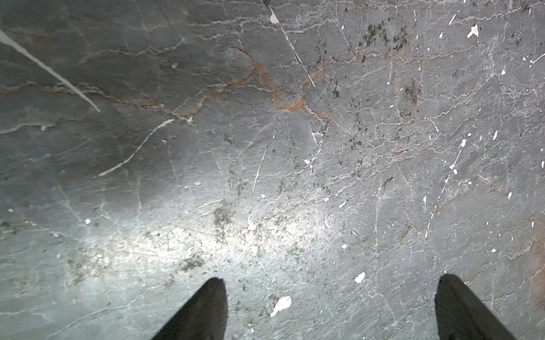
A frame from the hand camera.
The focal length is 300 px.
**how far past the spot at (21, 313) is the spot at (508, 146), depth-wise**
73mm

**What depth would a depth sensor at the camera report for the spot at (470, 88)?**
183mm

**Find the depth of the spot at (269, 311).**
178mm

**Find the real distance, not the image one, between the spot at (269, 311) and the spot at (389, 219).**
87mm

